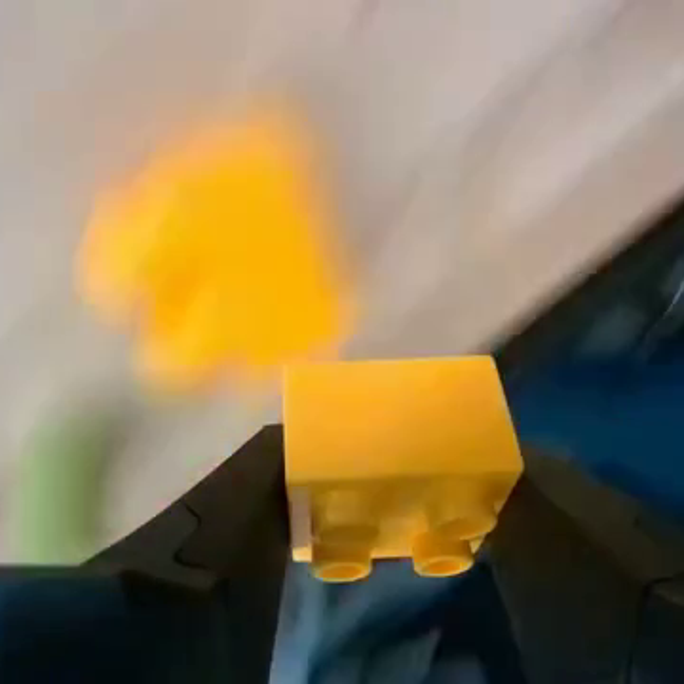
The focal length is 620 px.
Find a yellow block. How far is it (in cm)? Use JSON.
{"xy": [403, 445], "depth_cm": 8.3}
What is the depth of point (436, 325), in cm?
24.1
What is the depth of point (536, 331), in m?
0.261
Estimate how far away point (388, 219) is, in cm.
20.5
